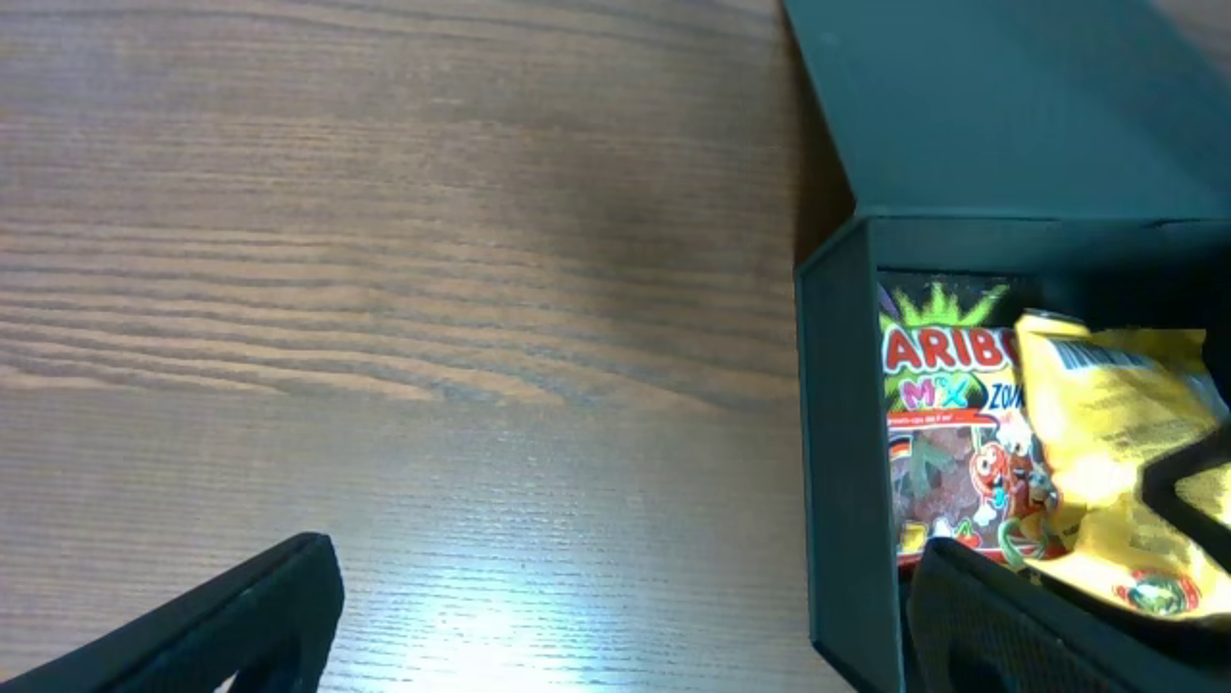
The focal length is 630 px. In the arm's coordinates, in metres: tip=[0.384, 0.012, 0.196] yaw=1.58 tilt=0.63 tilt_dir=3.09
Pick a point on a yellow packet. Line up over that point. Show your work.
Yellow packet: at (1118, 412)
Spot straight below the gripper: (599, 494)
Error right in the picture ~ 0.221 m
Error up in the picture ~ 0.037 m
Picture right, in the arm's axes = (cos(yaw), sin(yaw)) = (cos(1.58), sin(1.58)) = (-0.009, 1.000)
Picture up, in the arm's axes = (-sin(yaw), cos(yaw)) = (-1.000, -0.009)
Move = error right * picture right + error up * picture up = 0.221 * (-0.009, 1.000) + 0.037 * (-1.000, -0.009) = (-0.039, 0.221) m
New position = tip + move = (0.384, 0.012) + (-0.039, 0.221) = (0.345, 0.233) m
Length of the move = sqrt((-0.039)**2 + 0.221**2) = 0.224 m
Already lined up (within 0.02 m)? 0.224 >= 0.02, so no
